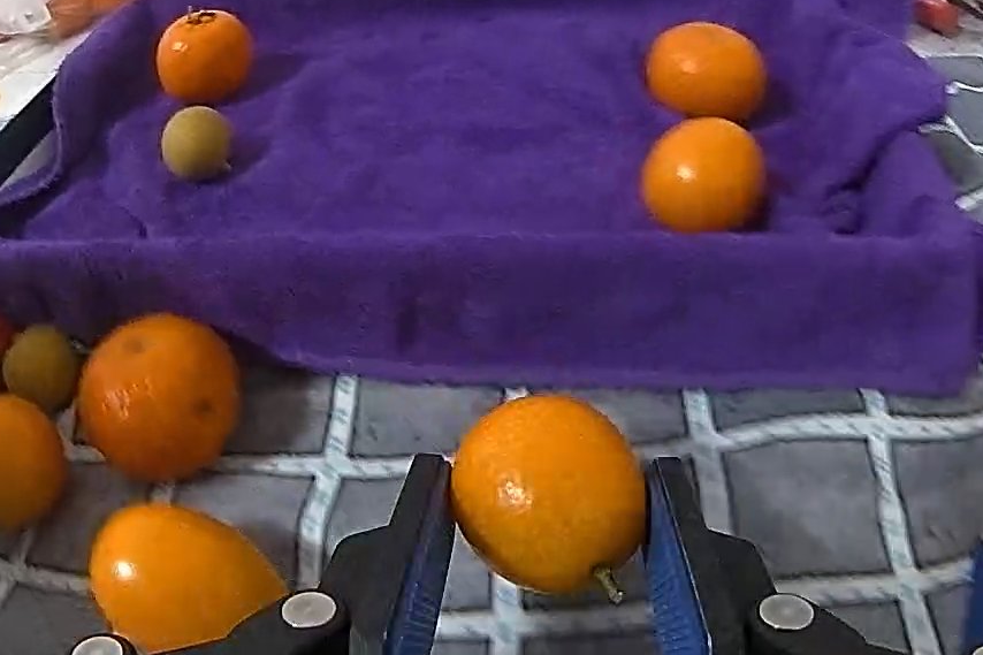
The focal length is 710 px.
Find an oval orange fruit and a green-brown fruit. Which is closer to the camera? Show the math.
Oval orange fruit: at (549, 505), depth: about 10.2 cm
Green-brown fruit: at (42, 365), depth: about 15.8 cm
Compare the depths: 10.2 < 15.8
Answer: oval orange fruit
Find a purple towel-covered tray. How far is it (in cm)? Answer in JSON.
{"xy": [443, 157], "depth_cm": 22.5}
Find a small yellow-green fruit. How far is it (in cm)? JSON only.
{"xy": [193, 141], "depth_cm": 21.7}
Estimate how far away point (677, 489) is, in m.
0.104
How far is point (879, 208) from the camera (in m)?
0.175
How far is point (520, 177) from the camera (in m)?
0.216
